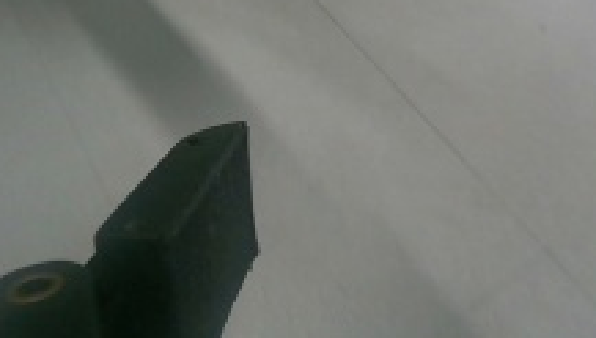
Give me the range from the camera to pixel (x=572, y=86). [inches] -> 7.4 in
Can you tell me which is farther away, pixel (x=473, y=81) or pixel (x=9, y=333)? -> pixel (x=473, y=81)
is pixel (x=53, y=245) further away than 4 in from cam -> yes
